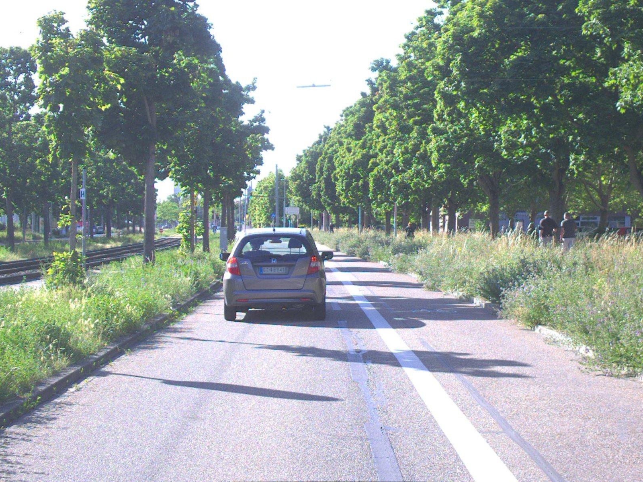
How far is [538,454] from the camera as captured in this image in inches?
367

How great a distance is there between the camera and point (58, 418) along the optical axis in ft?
36.0

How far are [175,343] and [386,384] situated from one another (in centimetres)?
532

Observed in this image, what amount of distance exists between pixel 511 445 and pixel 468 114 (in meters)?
44.9

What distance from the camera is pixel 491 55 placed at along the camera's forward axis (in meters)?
41.6

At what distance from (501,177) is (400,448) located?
196 ft

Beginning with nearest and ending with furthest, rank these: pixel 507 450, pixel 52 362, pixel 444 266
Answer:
pixel 507 450, pixel 52 362, pixel 444 266

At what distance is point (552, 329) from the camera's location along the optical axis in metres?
19.4

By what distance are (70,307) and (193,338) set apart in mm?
1708

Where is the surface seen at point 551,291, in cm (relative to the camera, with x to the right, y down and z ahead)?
(317, 70, 1901)

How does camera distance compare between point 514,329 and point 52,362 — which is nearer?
point 52,362

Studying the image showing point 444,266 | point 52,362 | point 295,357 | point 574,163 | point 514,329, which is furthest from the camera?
point 574,163

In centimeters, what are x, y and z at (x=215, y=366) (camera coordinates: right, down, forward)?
(-116, 137, 1505)

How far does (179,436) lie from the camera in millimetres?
10106

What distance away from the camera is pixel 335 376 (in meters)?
13.9

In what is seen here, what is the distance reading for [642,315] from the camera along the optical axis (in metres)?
13.5

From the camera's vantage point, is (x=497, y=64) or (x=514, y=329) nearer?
(x=514, y=329)

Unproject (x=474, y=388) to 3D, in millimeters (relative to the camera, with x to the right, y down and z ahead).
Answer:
(1442, 1386, 12992)

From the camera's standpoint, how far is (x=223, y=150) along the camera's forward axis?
52.6 meters

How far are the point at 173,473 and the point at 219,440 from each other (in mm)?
1222

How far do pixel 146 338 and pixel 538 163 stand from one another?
39605 millimetres

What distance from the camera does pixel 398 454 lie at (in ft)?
30.6

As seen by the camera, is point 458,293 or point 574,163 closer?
point 458,293
